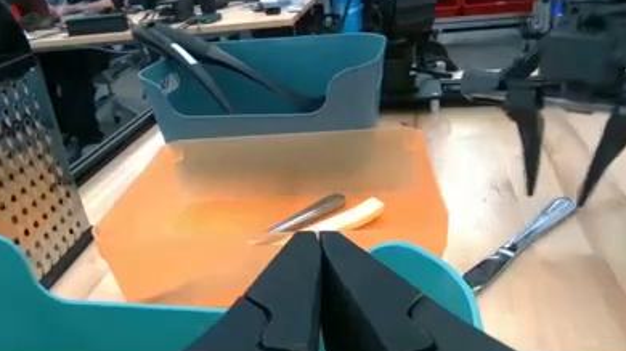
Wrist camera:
Input: Verify: the surface at x=97, y=326 has smaller depth from the camera than the surface at x=551, y=337. Answer yes or no.
Output: Yes
Input: Looking at this photo, what's the depth of the surface at x=365, y=82?
Output: Approx. 54.2 centimetres
Input: Where along the depth axis is the surface at x=522, y=278, counting from the camera?
Output: Approx. 39.6 centimetres
Input: Give me the range from the camera to the surface at x=430, y=101.
Output: Approx. 74.3 centimetres
Input: What distance is the surface at x=613, y=172 from the camera at?
Output: Approx. 53.4 centimetres
